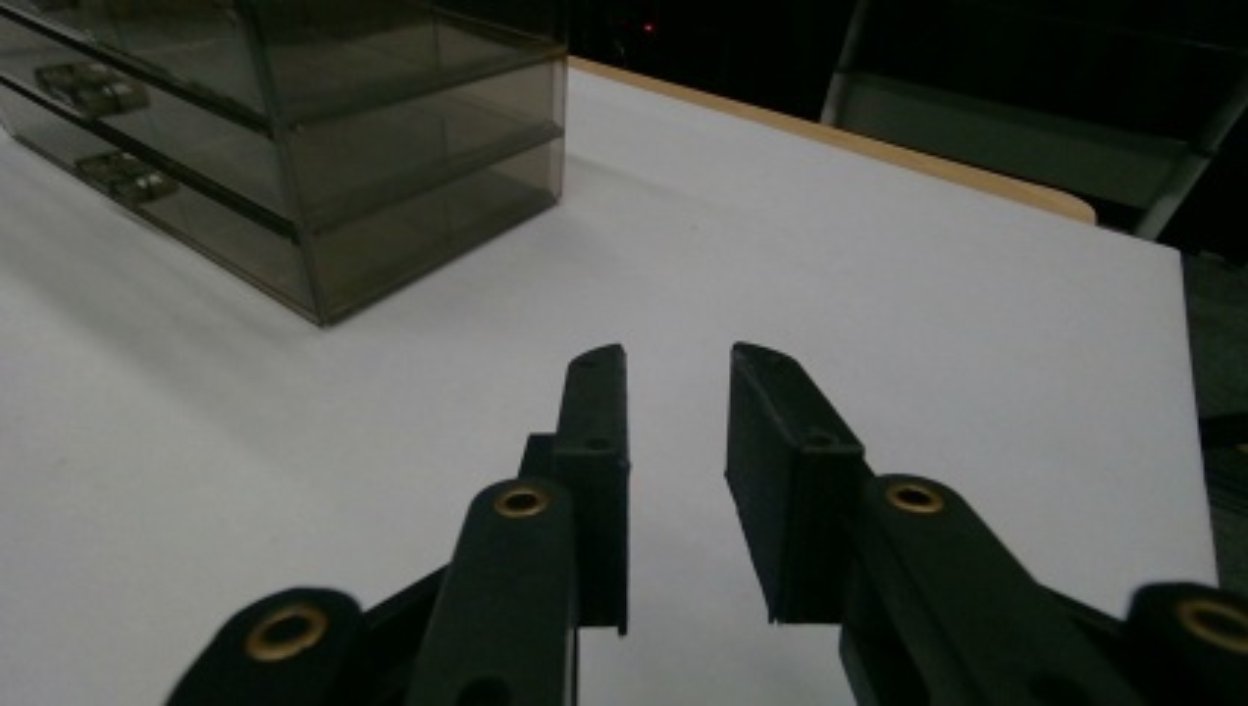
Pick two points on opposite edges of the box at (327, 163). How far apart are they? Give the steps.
Real size: about 23.0 cm
Endpoints: (51, 163), (563, 163)
Apparent size = 563 - 51 = 512 px
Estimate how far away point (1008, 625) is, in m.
0.052
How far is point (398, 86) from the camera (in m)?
0.202
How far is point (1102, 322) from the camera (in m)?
0.266
